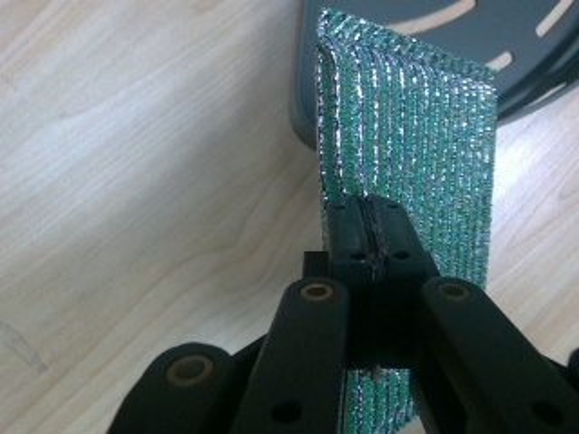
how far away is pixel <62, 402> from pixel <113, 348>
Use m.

0.040 m

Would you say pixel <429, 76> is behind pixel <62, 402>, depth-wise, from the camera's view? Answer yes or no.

no

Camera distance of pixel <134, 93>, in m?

0.219 m

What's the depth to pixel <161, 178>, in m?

0.222 m

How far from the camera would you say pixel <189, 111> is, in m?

0.221 m

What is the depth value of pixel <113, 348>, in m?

0.225 m

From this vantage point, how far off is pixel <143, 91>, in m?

0.219 m

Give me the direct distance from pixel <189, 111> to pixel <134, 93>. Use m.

0.029 m

